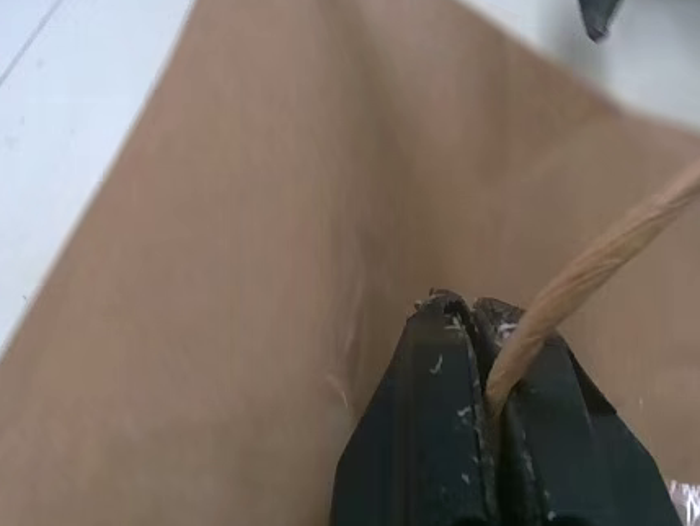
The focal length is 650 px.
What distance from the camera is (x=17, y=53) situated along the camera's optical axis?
375mm

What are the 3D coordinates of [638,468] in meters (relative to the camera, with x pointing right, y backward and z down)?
(0.028, -0.061, 0.020)

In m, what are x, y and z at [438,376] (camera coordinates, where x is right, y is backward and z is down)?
(0.010, -0.069, 0.012)

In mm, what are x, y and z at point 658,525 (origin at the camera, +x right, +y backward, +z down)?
(28, -56, 24)

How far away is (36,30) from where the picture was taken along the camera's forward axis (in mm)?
385

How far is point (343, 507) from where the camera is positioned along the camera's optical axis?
6.1 cm

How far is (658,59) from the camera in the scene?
22.9 cm

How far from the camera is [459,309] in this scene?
8.2 centimetres

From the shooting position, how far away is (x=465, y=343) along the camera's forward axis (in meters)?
0.073

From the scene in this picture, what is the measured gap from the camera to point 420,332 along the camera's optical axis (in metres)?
0.076

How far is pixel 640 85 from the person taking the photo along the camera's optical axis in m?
0.221

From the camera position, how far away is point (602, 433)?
6.3 cm
